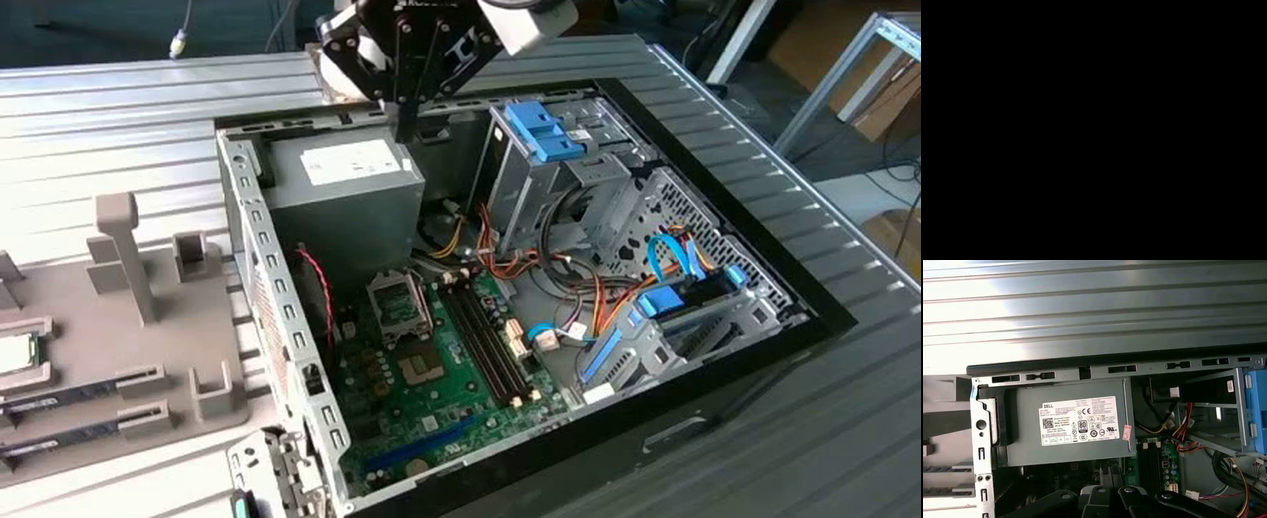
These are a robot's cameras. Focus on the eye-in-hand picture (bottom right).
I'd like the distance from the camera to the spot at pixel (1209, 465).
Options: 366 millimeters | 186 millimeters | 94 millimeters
366 millimeters
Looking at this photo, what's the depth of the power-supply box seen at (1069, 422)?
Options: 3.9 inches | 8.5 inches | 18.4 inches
8.5 inches
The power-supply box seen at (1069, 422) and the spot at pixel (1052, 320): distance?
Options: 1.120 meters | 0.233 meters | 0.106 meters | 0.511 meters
0.233 meters
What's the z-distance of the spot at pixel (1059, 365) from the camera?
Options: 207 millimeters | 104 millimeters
207 millimeters
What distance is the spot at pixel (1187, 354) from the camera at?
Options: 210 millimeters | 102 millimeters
210 millimeters
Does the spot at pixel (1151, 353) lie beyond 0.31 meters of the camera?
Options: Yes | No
No
